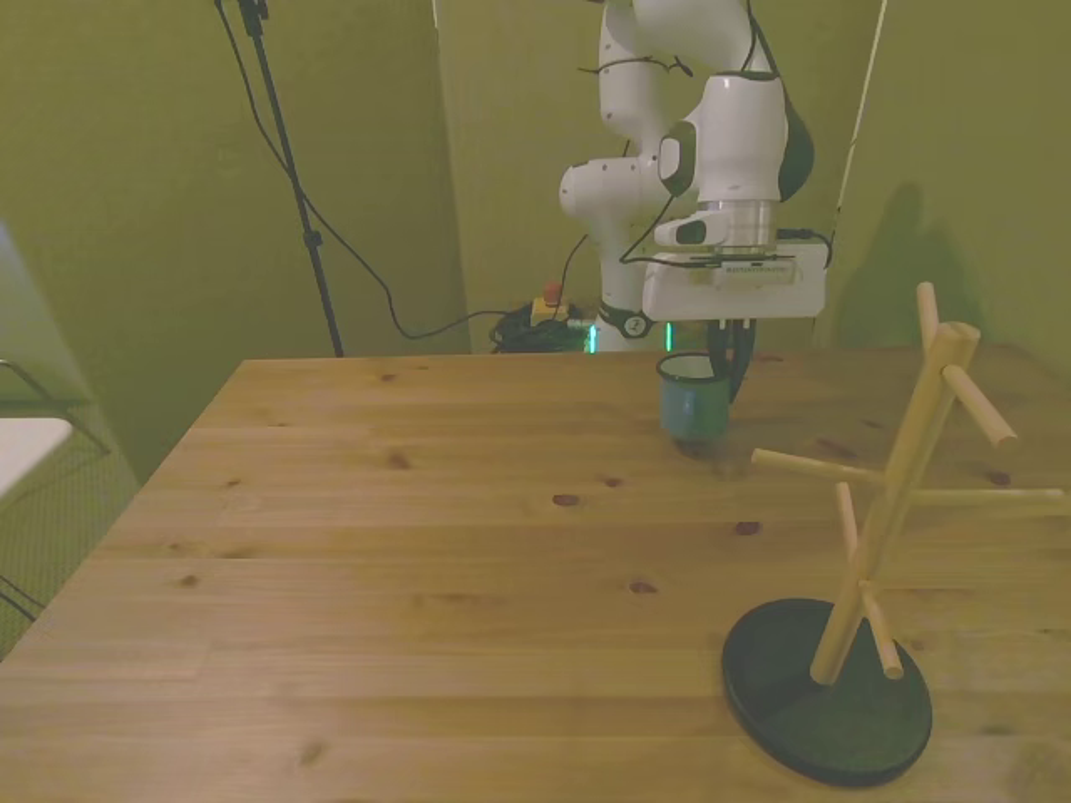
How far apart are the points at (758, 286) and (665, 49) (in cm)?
36.0
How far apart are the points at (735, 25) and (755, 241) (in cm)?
30.8
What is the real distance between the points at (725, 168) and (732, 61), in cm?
24.2
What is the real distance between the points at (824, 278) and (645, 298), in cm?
19.5
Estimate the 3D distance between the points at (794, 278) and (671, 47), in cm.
35.3
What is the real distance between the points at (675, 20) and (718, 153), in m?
0.247
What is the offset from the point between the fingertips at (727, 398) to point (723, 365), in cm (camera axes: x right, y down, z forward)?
-1.0, -3.8, -2.2
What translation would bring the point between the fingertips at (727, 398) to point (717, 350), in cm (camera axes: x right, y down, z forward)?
-1.9, -5.5, -2.7
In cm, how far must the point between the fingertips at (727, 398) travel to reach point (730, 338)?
7.4
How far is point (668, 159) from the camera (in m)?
0.750
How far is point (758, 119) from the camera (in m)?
0.650
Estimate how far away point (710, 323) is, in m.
0.735
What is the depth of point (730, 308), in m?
0.723
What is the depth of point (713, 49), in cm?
82.0
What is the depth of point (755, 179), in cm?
66.8
